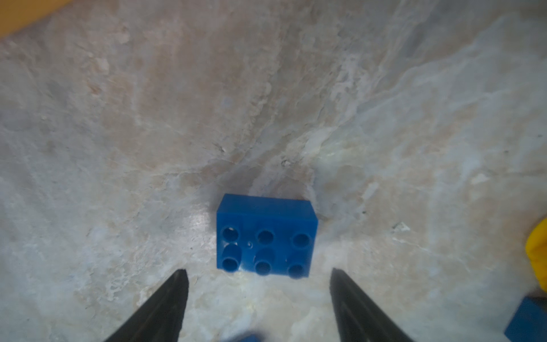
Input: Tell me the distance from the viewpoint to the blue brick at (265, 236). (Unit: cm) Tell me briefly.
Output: Estimated at 9.2 centimetres.
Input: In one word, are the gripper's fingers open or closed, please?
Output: Open
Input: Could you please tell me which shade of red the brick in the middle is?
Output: It's blue, not red.
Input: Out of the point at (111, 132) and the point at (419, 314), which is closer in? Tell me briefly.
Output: That would be the point at (111, 132).
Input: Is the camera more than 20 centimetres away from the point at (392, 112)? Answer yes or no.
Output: No.
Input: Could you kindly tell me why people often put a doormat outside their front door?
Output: People use a doormat to wipe dirt and moisture off their shoes before going inside.
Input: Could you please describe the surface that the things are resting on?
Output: They are resting on a mottled grey and beige surface that looks like stone.
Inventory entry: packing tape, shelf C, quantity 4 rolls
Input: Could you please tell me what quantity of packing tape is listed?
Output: The listed quantity of packing tape is 4 rolls.
